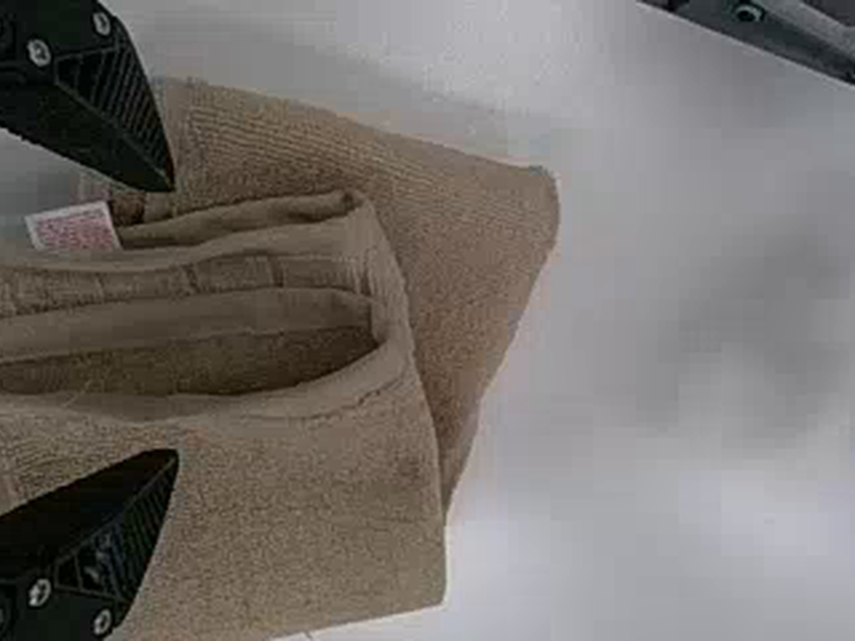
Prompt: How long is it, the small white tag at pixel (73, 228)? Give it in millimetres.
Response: Somewhere around 27 mm.

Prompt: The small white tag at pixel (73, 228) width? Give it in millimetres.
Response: Somewhere near 14 mm.

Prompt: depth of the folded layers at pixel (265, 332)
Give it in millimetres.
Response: The camera is 221 mm from the folded layers at pixel (265, 332).

